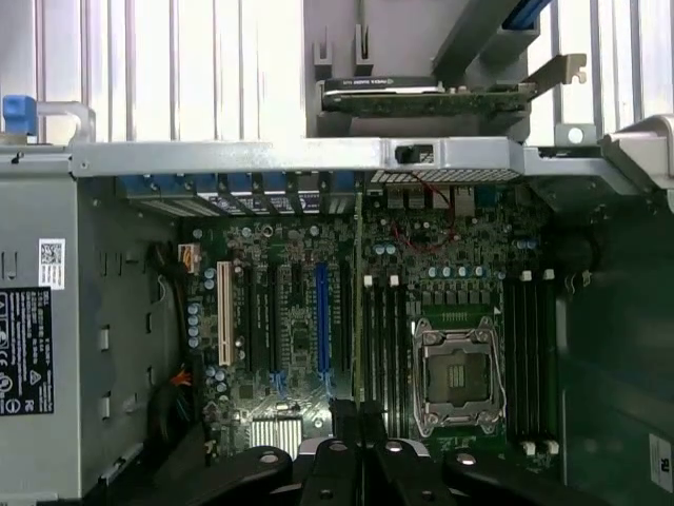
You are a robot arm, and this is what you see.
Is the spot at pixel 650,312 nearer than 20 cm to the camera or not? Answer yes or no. no
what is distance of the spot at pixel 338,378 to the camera 35.7 cm
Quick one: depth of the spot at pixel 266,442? 34.8 cm
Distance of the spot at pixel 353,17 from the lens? 37.6 cm
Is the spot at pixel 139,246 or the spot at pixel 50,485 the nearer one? the spot at pixel 50,485
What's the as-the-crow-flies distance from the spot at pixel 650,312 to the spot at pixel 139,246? 33.5 cm
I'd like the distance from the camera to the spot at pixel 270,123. 37.8 cm
